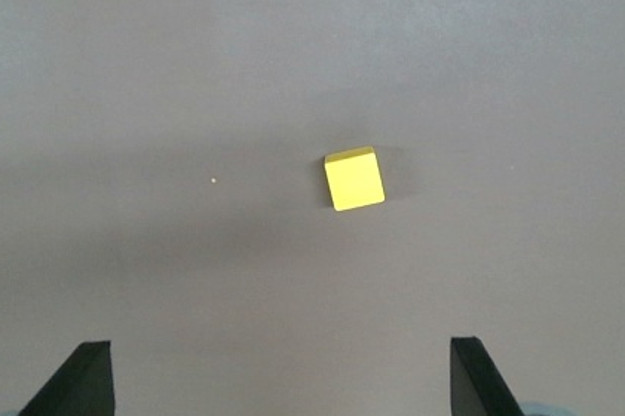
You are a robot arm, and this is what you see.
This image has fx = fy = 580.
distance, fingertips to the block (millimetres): 397
